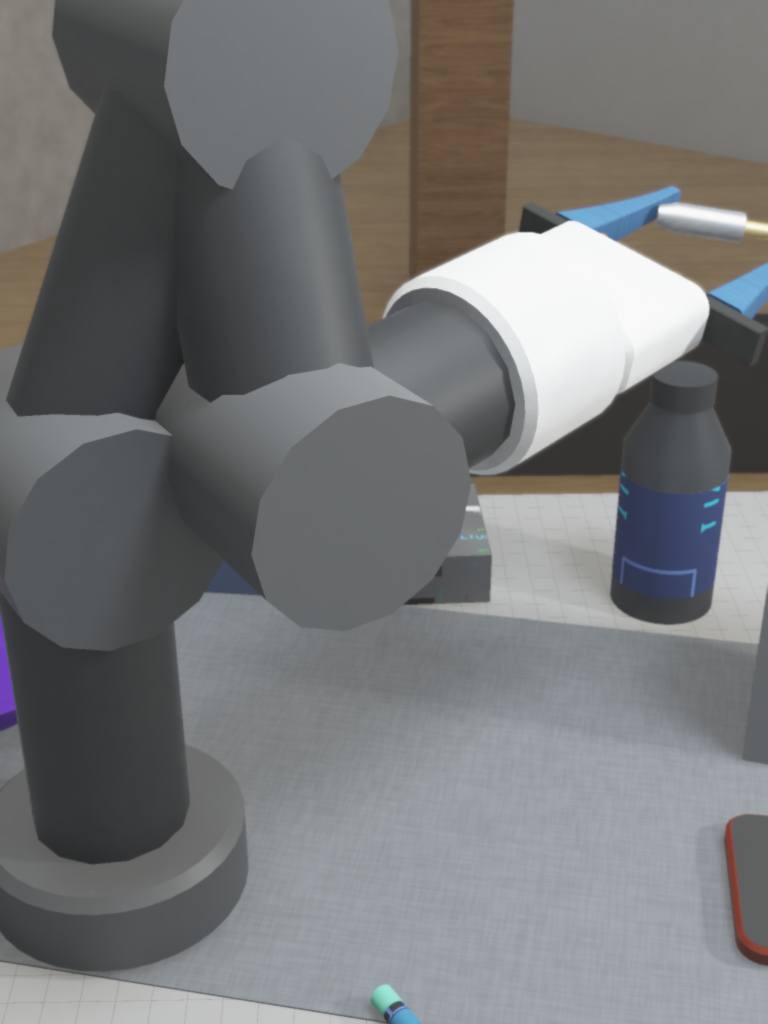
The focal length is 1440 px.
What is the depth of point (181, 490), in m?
0.43
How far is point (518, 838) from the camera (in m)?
0.57
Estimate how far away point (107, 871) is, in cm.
50.2
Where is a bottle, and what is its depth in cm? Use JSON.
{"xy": [671, 500], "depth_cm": 66.7}
